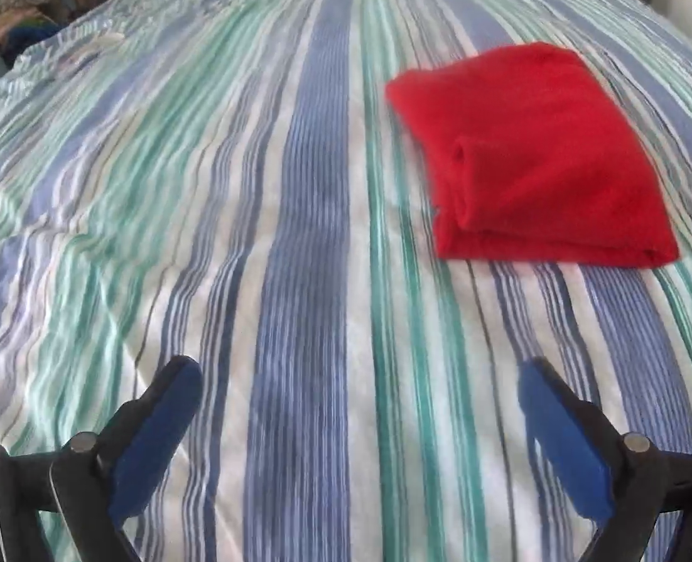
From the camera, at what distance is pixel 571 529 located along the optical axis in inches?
5.32

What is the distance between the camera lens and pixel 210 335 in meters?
0.21

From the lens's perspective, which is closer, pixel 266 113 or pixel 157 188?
pixel 157 188

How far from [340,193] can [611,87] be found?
330 millimetres

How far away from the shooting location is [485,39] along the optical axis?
1.227ft

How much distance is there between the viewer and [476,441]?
0.558ft

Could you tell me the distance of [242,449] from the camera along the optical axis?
0.585 feet

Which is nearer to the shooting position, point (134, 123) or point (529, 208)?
point (529, 208)

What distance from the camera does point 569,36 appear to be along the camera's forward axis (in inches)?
14.65

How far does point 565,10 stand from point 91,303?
75.8 cm

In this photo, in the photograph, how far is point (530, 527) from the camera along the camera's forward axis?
141mm

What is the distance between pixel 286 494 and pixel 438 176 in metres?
0.21

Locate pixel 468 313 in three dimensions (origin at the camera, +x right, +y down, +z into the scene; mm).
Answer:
(68, 18, 207)

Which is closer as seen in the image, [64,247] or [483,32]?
[64,247]

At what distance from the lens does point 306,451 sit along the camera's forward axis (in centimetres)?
17.7

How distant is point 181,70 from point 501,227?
43.9 cm

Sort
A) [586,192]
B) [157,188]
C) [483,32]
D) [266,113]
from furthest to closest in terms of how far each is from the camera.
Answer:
1. [483,32]
2. [266,113]
3. [157,188]
4. [586,192]

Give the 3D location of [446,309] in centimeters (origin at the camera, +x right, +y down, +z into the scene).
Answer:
(5.6, 1.6, 20.9)

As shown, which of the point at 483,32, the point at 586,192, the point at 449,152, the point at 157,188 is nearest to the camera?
the point at 586,192

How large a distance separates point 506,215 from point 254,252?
158mm

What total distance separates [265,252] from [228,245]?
2.7 centimetres

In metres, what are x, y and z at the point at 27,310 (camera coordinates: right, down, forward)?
(-0.258, 0.031, 0.235)

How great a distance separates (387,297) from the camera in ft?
0.72
